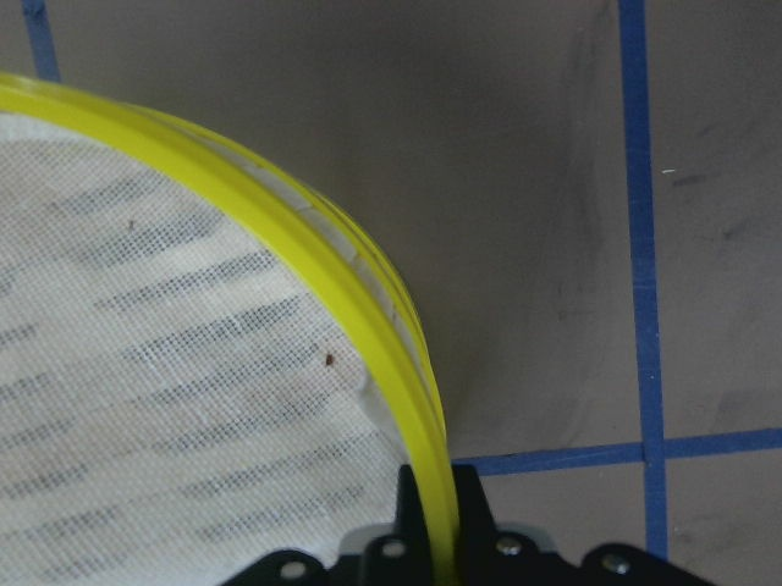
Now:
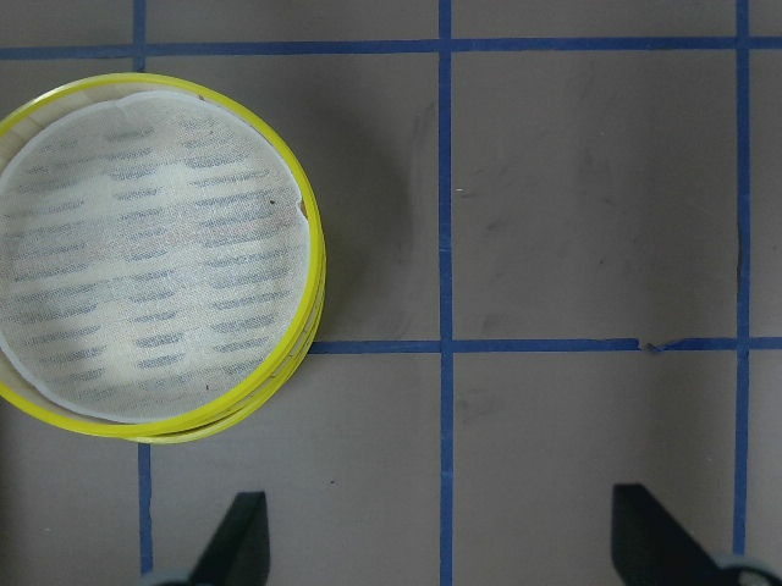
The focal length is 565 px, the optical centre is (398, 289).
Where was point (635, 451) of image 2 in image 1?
out of view
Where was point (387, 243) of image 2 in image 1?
[537, 285]
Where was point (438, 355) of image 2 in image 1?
[639, 466]
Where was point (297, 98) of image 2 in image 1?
[339, 28]
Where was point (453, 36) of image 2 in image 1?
out of view
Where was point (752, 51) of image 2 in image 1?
out of view
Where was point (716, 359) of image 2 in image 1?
out of view
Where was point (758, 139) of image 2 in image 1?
out of view
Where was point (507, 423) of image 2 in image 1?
[761, 560]
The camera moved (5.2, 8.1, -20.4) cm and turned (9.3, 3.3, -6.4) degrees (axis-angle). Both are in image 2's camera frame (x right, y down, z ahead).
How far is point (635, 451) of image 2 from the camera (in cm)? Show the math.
In image 1: out of view, so can't triangulate
Depth by eye ≈ 45.3 cm
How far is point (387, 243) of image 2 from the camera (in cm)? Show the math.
In image 1: (537, 285)
Lens distortion: small
Corrected for the turn = (537, 285) rotated by (-9.3, -3.3, 6.4) degrees = (499, 391)
Disparity in y = 391 − 243 = 148 px
Pixels from centre = 391 − 289 = 102 px
Depth = (focal length × move down − pixels from centre × move ahead) ÷ disparity = (565 × 8.1 − 102 × (-20.4)) ÷ 148 = (4576.5 − (-2080.8)) ÷ 148 = 6657.3 ÷ 148 = 45.0 cm
